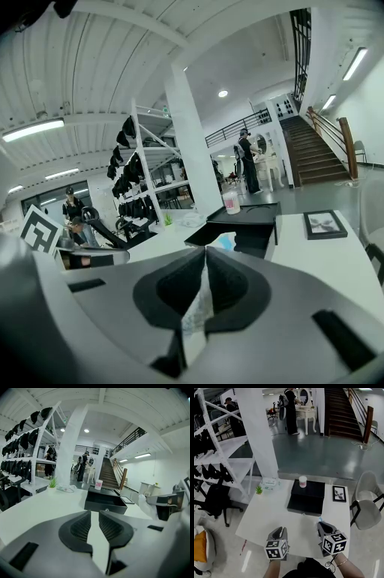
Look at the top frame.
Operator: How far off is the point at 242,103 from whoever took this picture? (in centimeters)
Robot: 462.8 centimeters
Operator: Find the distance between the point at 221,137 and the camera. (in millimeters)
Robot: 5927 millimeters
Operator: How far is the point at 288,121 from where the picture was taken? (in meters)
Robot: 3.288 meters
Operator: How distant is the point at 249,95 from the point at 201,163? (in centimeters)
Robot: 612.1 centimeters
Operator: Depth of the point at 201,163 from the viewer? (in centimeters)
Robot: 121.4 centimeters
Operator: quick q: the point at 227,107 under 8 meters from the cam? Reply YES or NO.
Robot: YES
